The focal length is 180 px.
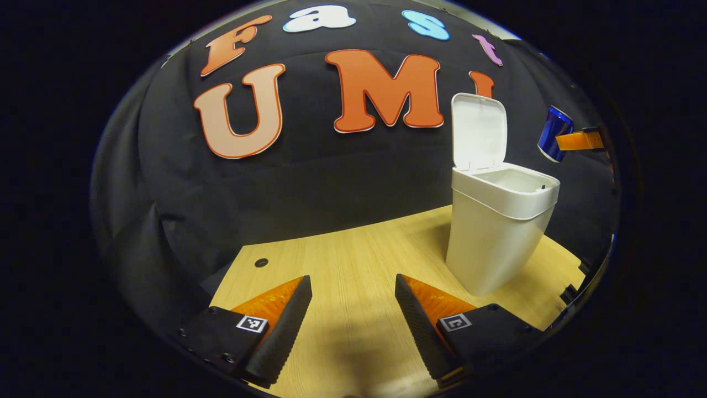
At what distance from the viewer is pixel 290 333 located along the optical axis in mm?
75

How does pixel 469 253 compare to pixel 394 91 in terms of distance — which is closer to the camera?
pixel 469 253

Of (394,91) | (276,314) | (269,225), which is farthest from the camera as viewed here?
(269,225)

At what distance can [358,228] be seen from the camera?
64.5cm

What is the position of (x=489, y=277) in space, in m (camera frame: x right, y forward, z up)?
(0.274, 0.244, -0.166)

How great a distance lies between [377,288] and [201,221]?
604mm

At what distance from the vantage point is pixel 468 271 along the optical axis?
315 mm

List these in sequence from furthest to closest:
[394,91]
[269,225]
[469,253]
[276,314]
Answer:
[269,225], [394,91], [469,253], [276,314]

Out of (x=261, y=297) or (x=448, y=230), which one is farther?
(x=448, y=230)

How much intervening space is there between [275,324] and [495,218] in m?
0.310

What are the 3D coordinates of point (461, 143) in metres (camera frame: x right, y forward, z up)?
(0.235, 0.307, 0.147)

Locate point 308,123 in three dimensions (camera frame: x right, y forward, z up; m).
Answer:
(-0.114, 0.413, 0.241)

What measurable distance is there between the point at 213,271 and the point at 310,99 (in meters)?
0.758

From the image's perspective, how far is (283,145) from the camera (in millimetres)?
428

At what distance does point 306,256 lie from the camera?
539 millimetres

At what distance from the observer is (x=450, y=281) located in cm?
36.5

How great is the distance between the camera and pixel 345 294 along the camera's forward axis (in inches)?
15.30

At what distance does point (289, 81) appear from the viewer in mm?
335

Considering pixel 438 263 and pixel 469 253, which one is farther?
pixel 438 263

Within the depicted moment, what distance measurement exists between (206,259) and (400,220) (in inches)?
30.49

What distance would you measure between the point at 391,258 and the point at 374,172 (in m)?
0.299

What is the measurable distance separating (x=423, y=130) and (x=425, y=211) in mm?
357

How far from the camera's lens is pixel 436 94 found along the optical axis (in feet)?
1.390
